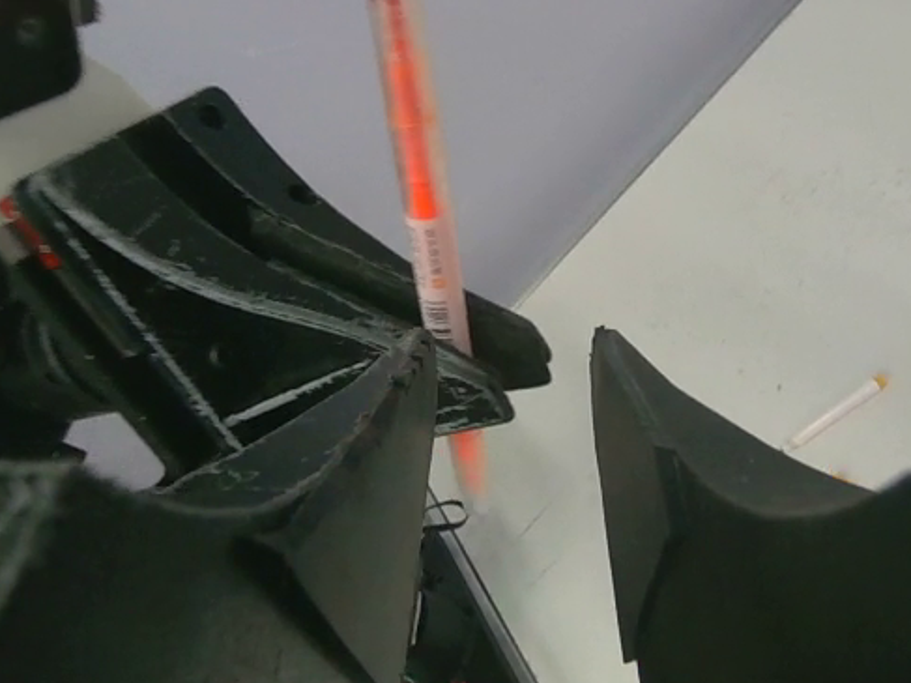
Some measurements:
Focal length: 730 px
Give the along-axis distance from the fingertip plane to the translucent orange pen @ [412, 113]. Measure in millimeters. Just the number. 27
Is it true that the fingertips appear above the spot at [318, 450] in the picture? yes
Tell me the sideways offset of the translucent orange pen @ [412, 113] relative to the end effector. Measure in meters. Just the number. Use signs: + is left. 0.019
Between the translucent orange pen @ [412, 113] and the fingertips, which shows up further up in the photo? the translucent orange pen @ [412, 113]
